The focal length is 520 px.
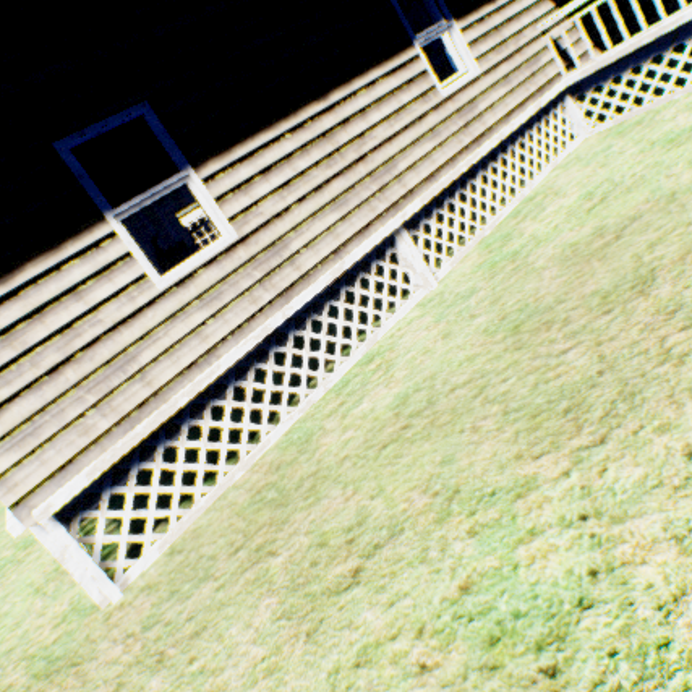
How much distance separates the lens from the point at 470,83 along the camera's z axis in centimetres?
770

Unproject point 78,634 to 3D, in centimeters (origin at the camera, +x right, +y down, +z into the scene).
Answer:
(-227, 243, 433)

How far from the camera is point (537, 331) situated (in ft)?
14.5

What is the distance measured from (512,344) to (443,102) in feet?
14.7

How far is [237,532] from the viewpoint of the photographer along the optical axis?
170 inches

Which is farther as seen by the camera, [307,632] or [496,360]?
[496,360]

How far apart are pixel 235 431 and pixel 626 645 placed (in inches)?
199

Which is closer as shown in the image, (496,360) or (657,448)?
(657,448)

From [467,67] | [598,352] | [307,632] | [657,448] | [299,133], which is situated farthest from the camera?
[467,67]

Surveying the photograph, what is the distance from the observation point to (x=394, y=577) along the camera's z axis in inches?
116

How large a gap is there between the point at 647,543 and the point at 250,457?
12.4 ft

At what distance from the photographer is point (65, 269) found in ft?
14.4

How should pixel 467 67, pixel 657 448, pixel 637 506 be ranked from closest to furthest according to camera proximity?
pixel 637 506
pixel 657 448
pixel 467 67

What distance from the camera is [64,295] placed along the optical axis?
14.3 feet

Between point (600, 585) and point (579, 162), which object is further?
point (579, 162)

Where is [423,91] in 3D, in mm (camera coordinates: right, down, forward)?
(1051, -3540, 7126)

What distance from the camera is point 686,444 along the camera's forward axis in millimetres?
2669

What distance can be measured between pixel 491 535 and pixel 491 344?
7.09 ft

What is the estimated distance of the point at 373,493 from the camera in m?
3.74

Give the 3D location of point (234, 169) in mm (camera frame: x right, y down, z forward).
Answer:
(-1211, -1902, 5389)

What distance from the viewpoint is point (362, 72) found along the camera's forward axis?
21.4 ft

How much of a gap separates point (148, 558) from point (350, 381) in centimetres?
264

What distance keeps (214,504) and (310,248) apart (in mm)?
2916
